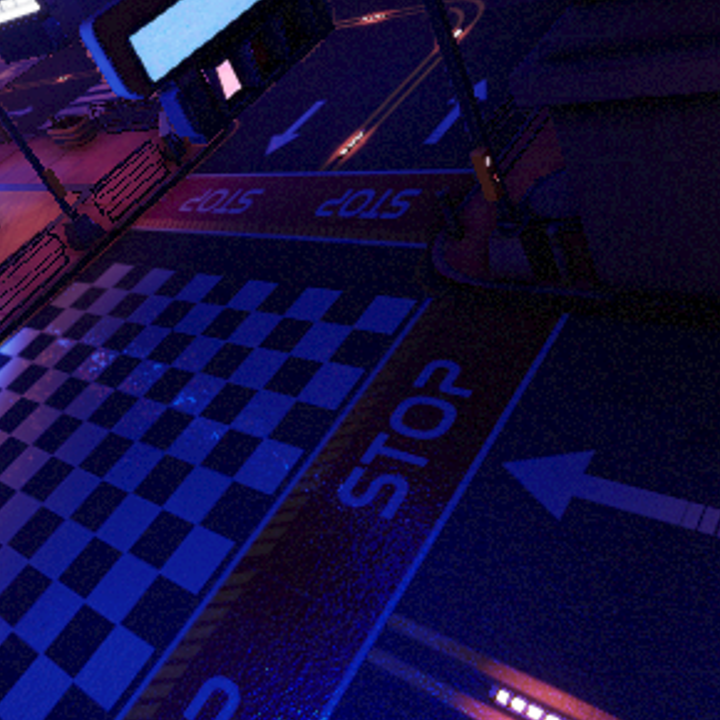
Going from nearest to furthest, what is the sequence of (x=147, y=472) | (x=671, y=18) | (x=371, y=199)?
(x=671, y=18)
(x=147, y=472)
(x=371, y=199)

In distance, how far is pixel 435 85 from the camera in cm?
2135

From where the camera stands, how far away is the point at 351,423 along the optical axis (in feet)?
42.5

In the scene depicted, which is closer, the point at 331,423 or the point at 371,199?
the point at 331,423

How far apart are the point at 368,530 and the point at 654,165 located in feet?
20.2

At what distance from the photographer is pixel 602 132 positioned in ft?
34.7

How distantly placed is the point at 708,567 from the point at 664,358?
128 inches

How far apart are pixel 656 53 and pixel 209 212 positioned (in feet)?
45.7

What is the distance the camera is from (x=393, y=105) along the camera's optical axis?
845 inches

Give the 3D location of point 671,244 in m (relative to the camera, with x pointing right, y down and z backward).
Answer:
(4.23, -1.67, -11.37)

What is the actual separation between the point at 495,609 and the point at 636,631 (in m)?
1.54

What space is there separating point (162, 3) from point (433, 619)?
300 inches

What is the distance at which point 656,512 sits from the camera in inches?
393

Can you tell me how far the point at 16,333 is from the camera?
20.1 m

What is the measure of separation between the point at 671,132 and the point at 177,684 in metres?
9.42

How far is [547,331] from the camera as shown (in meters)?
12.8

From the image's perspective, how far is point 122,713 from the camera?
34.8 feet

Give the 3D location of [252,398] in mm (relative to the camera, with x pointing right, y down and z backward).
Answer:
(-2023, 622, -14387)

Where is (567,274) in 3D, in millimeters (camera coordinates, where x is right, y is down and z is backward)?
(3233, -1450, -13015)

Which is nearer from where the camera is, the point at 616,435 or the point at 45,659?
the point at 616,435

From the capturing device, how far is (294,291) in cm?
1645

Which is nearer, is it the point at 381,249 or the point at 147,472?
the point at 147,472

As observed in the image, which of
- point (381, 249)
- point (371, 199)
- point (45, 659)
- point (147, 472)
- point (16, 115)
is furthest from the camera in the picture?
point (16, 115)
